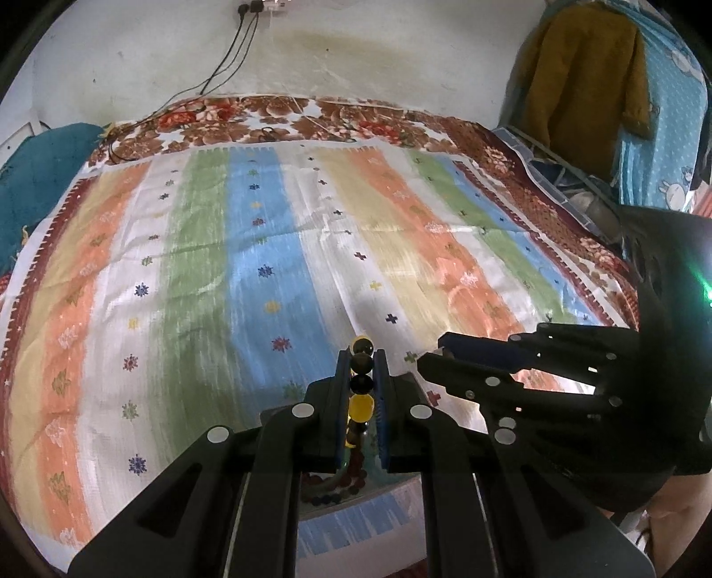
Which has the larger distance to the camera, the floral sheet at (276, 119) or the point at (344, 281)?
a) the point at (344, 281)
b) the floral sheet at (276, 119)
b
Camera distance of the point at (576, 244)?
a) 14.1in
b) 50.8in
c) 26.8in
c
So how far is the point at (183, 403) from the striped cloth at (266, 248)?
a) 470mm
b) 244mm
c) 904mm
b
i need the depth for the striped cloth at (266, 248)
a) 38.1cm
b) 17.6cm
a
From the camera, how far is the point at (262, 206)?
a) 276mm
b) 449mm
b
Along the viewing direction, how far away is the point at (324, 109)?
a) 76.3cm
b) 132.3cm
a
